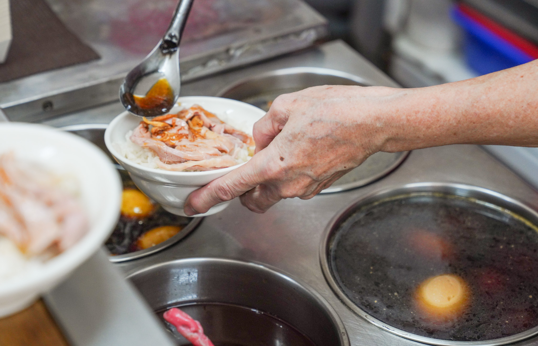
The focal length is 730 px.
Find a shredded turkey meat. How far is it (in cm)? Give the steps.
Location: (192, 140)
Edge pixels: (132, 135), (253, 146)
Size in pixels = √((253 - 132)² + (146 - 135)²) = 121 px
Physical size ≈ 10.3 cm
Distance = focal length · physical size / size in pixels = 730 · 10.3 / 121 = 62.1 cm
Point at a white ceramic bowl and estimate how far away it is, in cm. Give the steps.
Location: (178, 181)
Edge pixels: (133, 181), (259, 109)
Size in pixels = √((259 - 133)² + (181 - 109)²) = 145 px
Physical size ≈ 11.9 cm
Distance = focal length · physical size / size in pixels = 730 · 11.9 / 145 = 59.9 cm
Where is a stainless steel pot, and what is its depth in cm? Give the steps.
Location: (244, 295)
Edge pixels: (132, 274), (343, 326)
Size in pixels = √((343 - 132)² + (326 - 274)²) = 217 px
Physical size ≈ 18.3 cm
Distance = focal length · physical size / size in pixels = 730 · 18.3 / 217 = 61.6 cm
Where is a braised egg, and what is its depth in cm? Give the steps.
Location: (443, 296)
Edge pixels: (416, 301), (468, 291)
Size in pixels = √((468 - 416)² + (301 - 291)²) = 53 px
Physical size ≈ 4.4 cm
Distance = focal length · physical size / size in pixels = 730 · 4.4 / 53 = 60.6 cm
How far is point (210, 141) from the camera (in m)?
0.61
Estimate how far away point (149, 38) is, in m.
0.88
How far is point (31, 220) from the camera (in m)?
0.38
